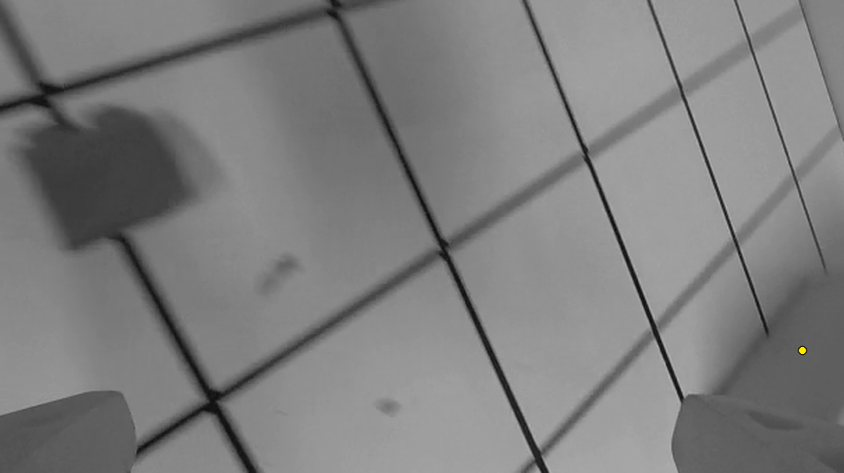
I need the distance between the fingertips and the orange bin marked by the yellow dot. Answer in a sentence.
The orange bin marked by the yellow dot is located 307 mm from the end effector's fingertips.
